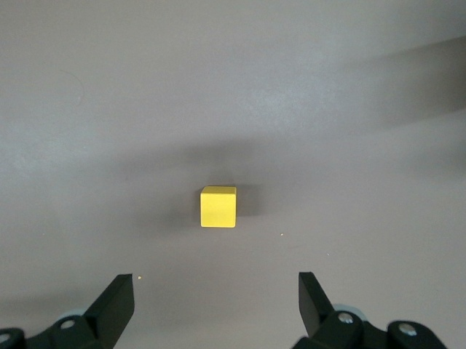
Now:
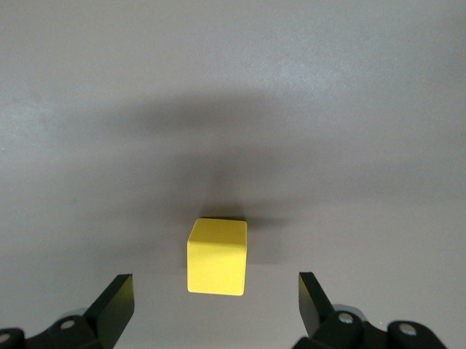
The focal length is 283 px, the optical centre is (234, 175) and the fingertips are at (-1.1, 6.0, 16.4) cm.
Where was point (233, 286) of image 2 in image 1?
[229, 221]
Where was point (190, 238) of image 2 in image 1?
[202, 192]
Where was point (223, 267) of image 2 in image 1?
[223, 209]
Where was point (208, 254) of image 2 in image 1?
[213, 200]
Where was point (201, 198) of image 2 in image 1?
[207, 173]
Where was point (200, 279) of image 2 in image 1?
[208, 217]
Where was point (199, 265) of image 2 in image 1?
[208, 208]
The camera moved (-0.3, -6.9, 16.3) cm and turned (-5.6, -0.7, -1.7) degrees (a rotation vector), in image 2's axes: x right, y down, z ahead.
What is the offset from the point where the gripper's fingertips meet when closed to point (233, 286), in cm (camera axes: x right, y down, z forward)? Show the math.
Same point in image 1: (229, 221)
Lens distortion: small
Without the rotation = (229, 221) rotated by (5.6, 0.7, 1.7) degrees = (232, 193)
Parallax in y = 193 - 286 = -93 px
Pixels from centre = 193 - 175 = 18 px
Depth = (focal length · move down - pixels from centre · move ahead) / parallax = (283 · (-6.9) - 18 · 16.3) / (-93) = (-1952.7 - 293.4) / (-93) = -2246.1 / (-93) = 24.2 cm
Right of the camera = (x - centre x) · depth / focal length = (233 - 234) · 24.2 / 283 = -0.1 cm
Down from the camera = (y - centre y) · depth / focal length = (286 - 175) · 24.2 / 283 = 9.5 cm
Offset = (right, down, depth) - fingertips = (-0.1, 9.5, 24.2) - (-1.1, 6.0, 16.4) = (1.0, 3.5, 7.8) cm
Would the fingertips close on that exact spot? no
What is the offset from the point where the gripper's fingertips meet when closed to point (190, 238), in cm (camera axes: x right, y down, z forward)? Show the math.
Same point in image 1: (202, 192)
Lens distortion: small
Without the rotation = (202, 192) rotated by (5.6, 0.7, 1.7) degrees = (205, 163)
Parallax in y = 163 - 238 = -75 px
Pixels from centre = 163 - 175 = -12 px
Depth = (focal length · move down - pixels from centre · move ahead) / parallax = (283 · (-6.9) - (-12) · 16.3) / (-75) = (-1952.7 - (-195.6)) / (-75) = -1757.1 / (-75) = 23.4 cm
Right of the camera = (x - centre x) · depth / focal length = (190 - 234) · 23.4 / 283 = -3.6 cm
Down from the camera = (y - centre y) · depth / focal length = (238 - 175) · 23.4 / 283 = 5.2 cm
Offset = (right, down, depth) - fingertips = (-3.6, 5.2, 23.4) - (-1.1, 6.0, 16.4) = (-2.5, -0.8, 7.0) cm
Would the fingertips close on that exact spot? no
